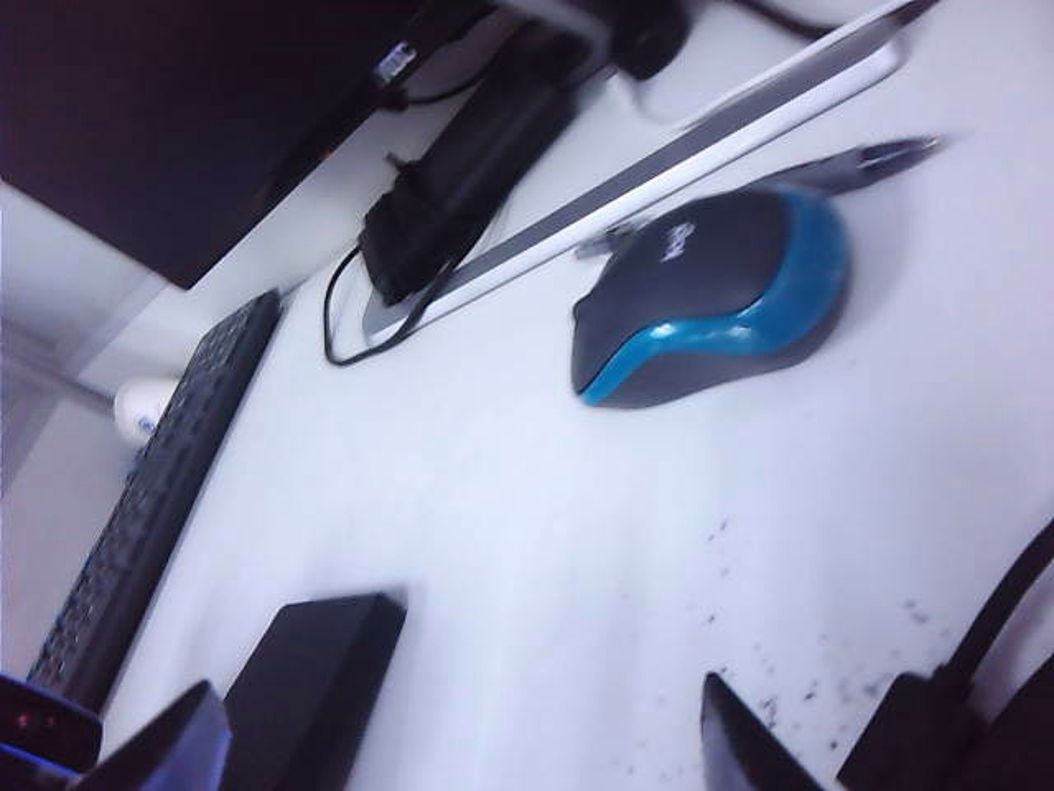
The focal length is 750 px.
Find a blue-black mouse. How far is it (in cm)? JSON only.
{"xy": [722, 292], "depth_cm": 19.6}
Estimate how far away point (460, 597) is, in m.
0.263
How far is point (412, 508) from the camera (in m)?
0.317
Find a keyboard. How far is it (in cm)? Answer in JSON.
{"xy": [89, 638], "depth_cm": 47.8}
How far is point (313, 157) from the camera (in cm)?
38.7
